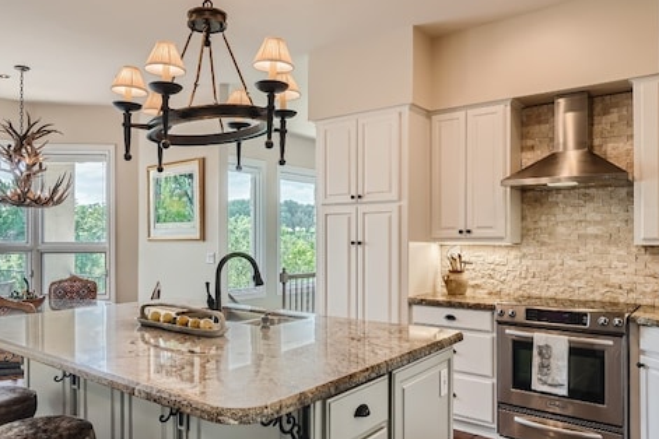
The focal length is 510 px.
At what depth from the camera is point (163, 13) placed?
3.52 meters

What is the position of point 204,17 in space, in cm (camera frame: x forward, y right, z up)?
(233, -57, 93)

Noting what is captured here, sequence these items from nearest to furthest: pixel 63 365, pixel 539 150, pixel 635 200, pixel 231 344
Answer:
1. pixel 63 365
2. pixel 231 344
3. pixel 635 200
4. pixel 539 150

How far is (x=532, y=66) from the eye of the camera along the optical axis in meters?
3.72

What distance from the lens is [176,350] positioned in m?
1.95

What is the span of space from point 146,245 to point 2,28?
2860 millimetres

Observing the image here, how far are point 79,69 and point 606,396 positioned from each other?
16.1 feet

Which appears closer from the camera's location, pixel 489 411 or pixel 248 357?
pixel 248 357

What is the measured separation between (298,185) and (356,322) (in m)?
4.79

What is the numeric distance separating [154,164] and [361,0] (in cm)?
345

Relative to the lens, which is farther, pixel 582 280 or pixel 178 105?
pixel 178 105

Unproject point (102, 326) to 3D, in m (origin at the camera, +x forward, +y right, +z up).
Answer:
(2.43, -1.12, -0.53)

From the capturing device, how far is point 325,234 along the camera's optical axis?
4.21m

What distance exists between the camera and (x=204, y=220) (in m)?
5.30

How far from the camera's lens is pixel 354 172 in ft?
13.3

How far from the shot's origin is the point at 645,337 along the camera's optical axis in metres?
3.04

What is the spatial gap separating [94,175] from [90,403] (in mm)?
4470

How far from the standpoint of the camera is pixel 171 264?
5.62 metres

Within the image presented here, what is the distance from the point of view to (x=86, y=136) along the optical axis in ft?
19.7

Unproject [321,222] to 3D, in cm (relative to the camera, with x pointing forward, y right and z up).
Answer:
(424, -8, -3)

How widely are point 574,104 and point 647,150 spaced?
23.0 inches

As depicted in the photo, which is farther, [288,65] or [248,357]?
[288,65]

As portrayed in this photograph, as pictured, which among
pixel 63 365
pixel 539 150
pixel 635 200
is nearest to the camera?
pixel 63 365
